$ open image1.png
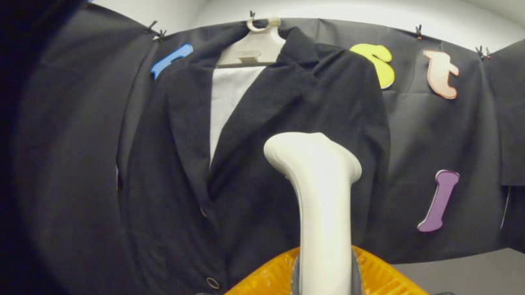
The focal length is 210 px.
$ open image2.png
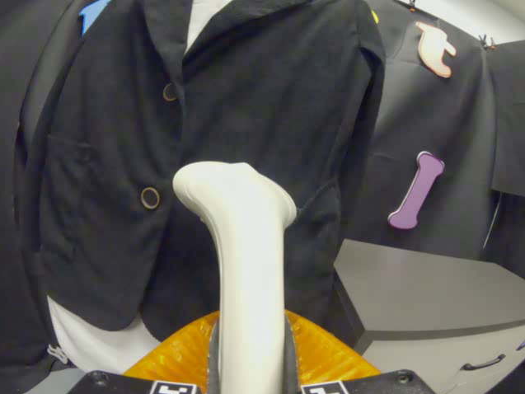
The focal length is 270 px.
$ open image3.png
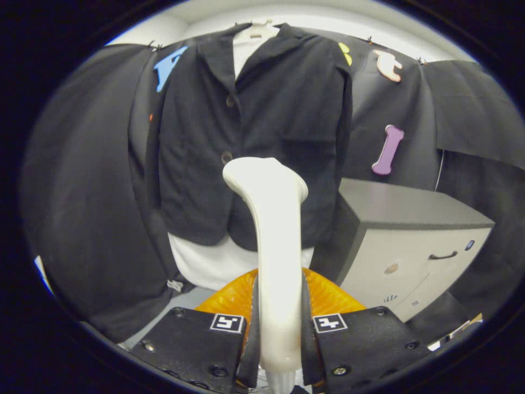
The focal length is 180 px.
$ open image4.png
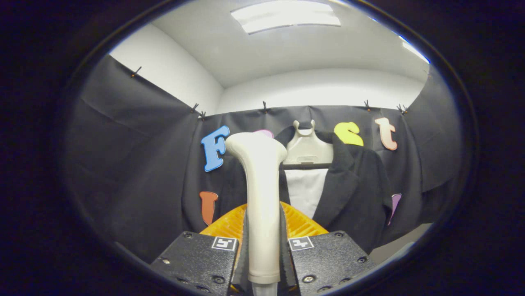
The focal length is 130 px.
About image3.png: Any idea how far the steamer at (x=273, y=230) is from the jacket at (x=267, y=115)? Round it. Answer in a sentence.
That's roughly 10 in.
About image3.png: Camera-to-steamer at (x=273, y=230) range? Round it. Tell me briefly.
5 in, roughly.
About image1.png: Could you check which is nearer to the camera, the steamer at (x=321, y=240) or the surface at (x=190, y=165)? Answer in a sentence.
The steamer at (x=321, y=240) is closer.
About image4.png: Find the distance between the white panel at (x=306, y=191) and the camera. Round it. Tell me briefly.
10 in from the camera.
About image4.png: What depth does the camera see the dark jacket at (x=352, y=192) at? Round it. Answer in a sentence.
It's about 8 in away.
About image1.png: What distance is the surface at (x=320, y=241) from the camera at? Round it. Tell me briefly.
Close to 4 in.
